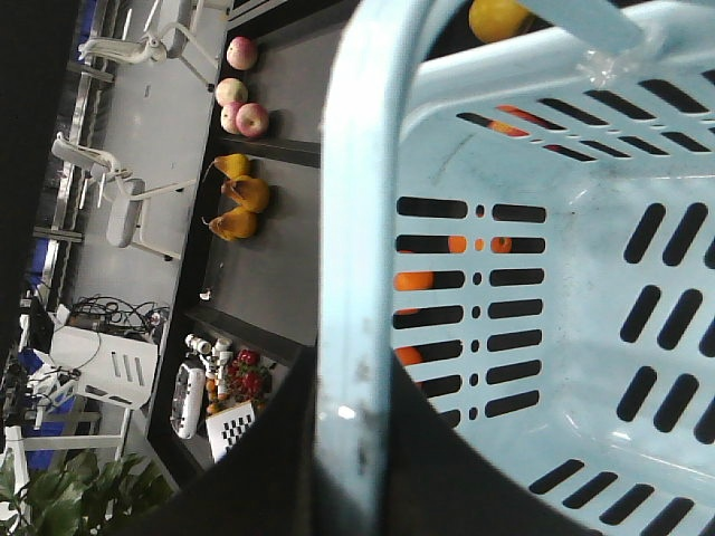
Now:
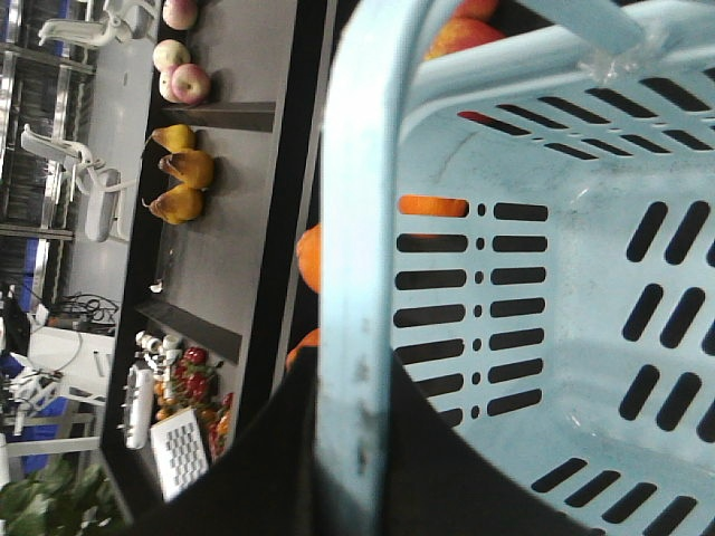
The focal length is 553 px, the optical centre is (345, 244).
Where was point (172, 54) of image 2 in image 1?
[234, 91]
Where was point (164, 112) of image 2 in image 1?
[222, 141]
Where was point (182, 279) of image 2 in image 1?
[233, 289]
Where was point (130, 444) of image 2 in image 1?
[181, 434]
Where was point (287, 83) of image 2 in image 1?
hidden
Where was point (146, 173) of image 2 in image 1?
[203, 194]
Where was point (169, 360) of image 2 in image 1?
[222, 360]
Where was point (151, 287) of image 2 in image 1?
[200, 295]
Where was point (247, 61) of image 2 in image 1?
[306, 106]
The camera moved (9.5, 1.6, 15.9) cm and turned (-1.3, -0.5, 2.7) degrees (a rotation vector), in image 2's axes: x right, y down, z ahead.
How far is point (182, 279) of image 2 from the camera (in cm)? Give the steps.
In image 1: (233, 289)
Lens distortion: small
With the camera's turn undone = (233, 289) rotated by (1.3, 0.5, -2.7) degrees = (240, 281)
Disparity in x = 240 - 182 = 58 px
Pixels from centre = 240 - 345 = -105 px
Depth = (focal length × move right - pixels from centre × move ahead) / disparity = (553 × 9.5 - (-105) × 15.9) / 58 = (5253.5 - (-1669.5)) / 58 = 6923 / 58 = 119.4 cm
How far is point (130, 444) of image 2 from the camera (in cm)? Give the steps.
In image 1: (181, 434)
Lens distortion: small
With the camera's turn undone = (181, 434) rotated by (1.3, 0.5, -2.7) degrees = (196, 427)
Disparity in x = 196 - 130 = 66 px
Pixels from centre = 196 - 345 = -149 px
Depth = (focal length × move right - pixels from centre × move ahead) / disparity = (553 × 9.5 - (-149) × 15.9) / 66 = (5253.5 - (-2369.1)) / 66 = 7622.6 / 66 = 115.5 cm
